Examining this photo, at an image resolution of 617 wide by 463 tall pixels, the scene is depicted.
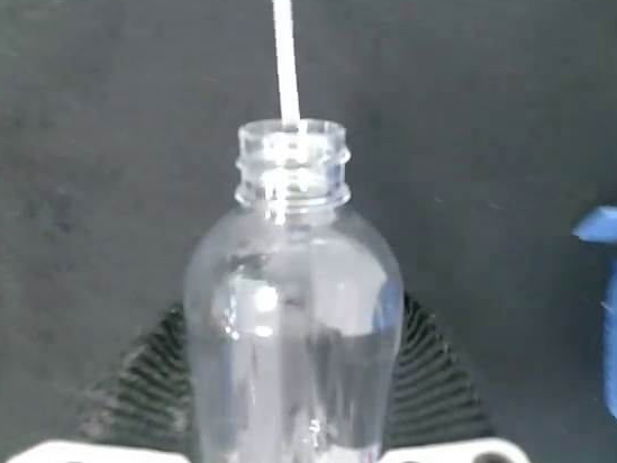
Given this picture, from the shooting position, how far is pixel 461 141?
0.175 meters

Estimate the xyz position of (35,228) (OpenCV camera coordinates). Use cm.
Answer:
(-8.3, -0.1, 15.7)

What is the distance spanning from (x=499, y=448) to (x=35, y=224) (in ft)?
0.463

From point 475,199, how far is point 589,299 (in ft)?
0.204

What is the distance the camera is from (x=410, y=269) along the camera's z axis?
0.583 ft

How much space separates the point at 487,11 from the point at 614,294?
0.109 m

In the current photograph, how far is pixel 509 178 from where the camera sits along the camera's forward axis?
0.179 metres

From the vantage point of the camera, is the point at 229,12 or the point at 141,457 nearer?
the point at 141,457

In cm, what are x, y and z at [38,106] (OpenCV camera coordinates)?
(-7.9, -3.7, 15.2)

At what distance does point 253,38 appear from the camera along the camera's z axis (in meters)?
0.158

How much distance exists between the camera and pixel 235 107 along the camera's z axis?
0.160 m

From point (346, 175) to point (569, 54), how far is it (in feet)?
0.303

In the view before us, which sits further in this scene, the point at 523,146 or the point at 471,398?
the point at 523,146

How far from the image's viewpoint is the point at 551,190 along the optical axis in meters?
0.183

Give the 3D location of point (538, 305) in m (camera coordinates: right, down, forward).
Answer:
(0.086, 0.028, 0.190)

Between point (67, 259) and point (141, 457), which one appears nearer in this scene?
point (141, 457)

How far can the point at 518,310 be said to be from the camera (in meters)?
0.189

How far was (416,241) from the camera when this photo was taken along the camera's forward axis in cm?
17.6

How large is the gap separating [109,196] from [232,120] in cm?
4.4

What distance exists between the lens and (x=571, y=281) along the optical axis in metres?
0.190

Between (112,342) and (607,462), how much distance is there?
199mm
